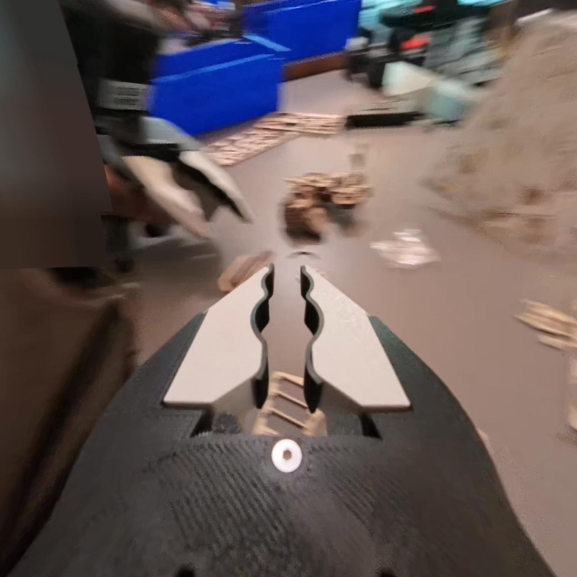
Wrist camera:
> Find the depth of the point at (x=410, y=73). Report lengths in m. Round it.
Estimated at 0.64 meters.
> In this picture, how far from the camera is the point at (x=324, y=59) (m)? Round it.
About 0.70 meters.
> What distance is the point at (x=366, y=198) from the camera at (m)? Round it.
Somewhere near 0.36 meters.
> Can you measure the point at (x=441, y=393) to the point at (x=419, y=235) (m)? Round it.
It comes to 0.28 meters.
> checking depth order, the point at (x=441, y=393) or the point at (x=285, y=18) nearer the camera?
the point at (x=441, y=393)
